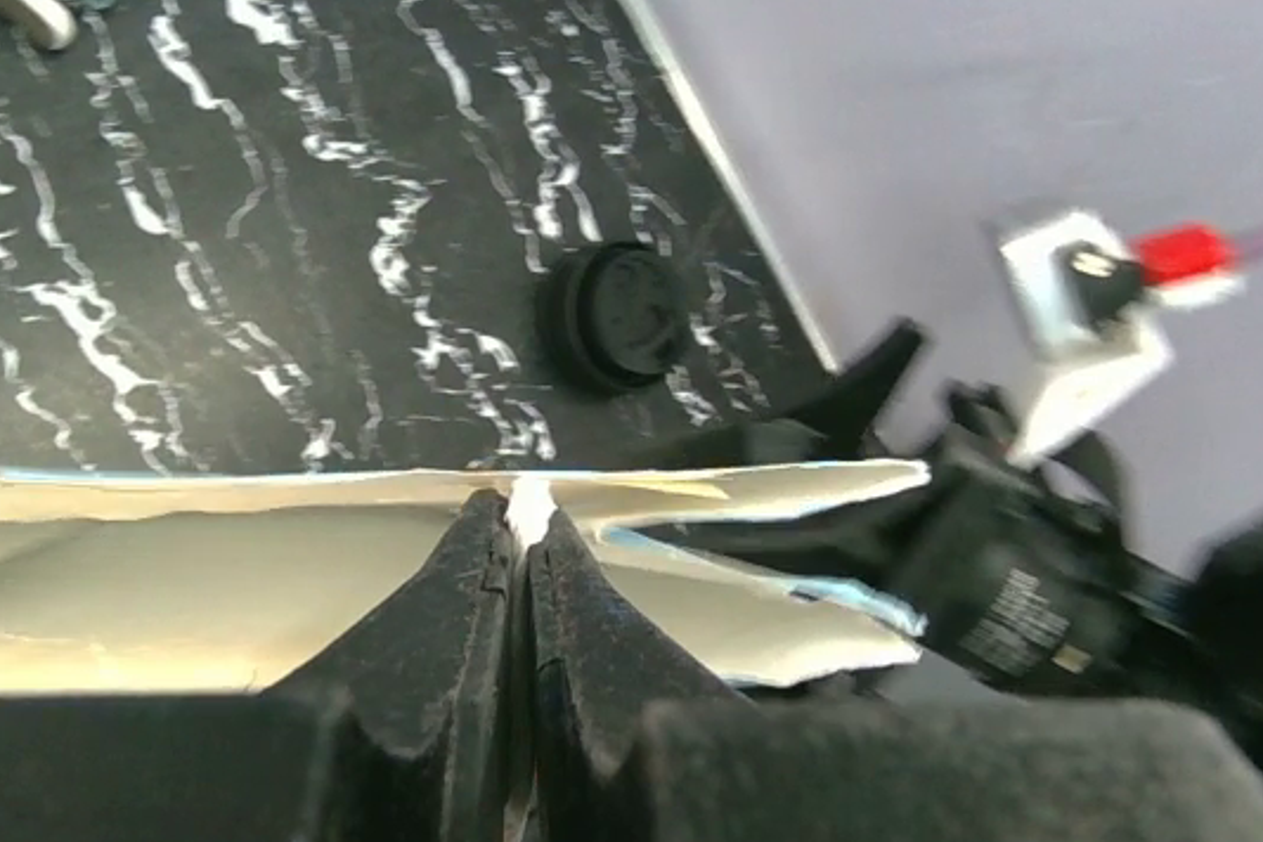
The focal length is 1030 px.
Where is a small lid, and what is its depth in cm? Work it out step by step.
Location: (613, 292)
Endpoints: (601, 244), (626, 391)
Span in pixels = √((626 − 601)² + (391 − 244)²) = 149 px
Real span ≈ 8.3 cm
Depth = focal length × real span / span in pixels = 1030 × 8.3 / 149 = 57.4 cm
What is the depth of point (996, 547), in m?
0.29
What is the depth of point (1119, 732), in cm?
3.3
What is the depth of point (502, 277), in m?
0.58
